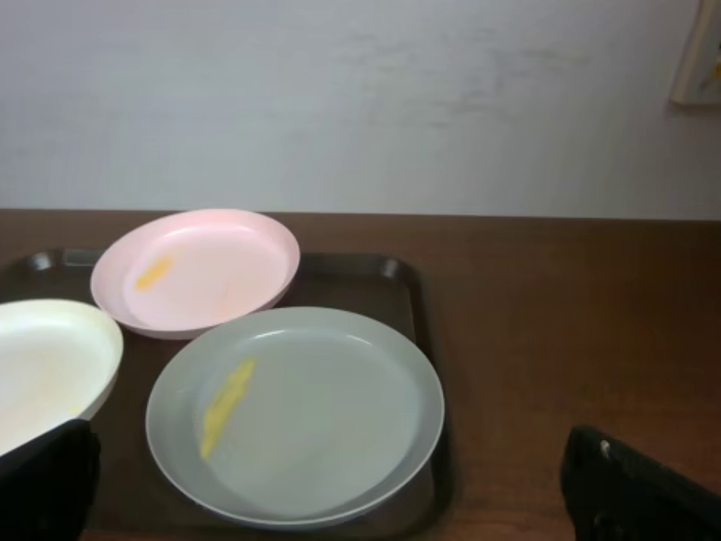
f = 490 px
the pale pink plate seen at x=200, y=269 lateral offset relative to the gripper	Left 126 millimetres.
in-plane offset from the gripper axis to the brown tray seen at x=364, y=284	Right 33 millimetres and down 138 millimetres.
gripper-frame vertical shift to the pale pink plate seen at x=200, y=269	Down 127 millimetres.
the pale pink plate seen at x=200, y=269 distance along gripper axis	359 millimetres.
